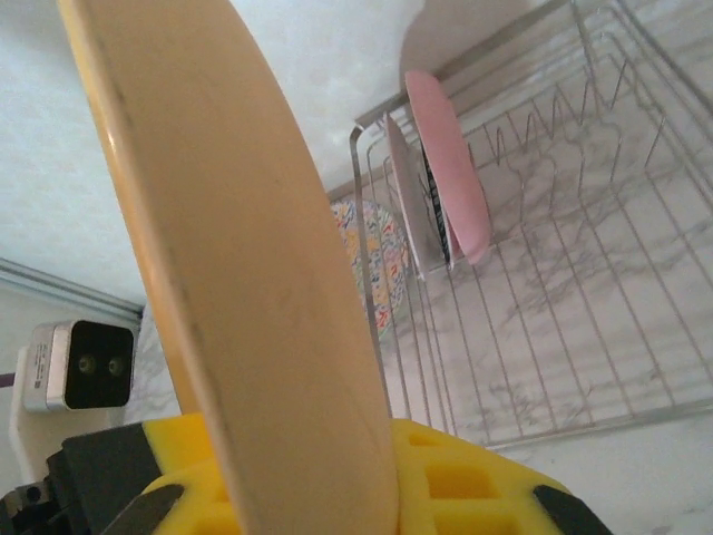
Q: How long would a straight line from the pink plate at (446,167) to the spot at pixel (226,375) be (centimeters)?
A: About 32.1 cm
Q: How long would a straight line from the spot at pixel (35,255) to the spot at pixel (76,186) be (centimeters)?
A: About 24.7 cm
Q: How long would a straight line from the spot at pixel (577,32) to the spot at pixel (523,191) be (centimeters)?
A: About 17.4 cm
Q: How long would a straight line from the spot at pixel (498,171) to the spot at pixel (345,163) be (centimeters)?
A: About 21.0 cm
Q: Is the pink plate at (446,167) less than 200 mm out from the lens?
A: Nope
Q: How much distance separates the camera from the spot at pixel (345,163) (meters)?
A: About 0.621 m
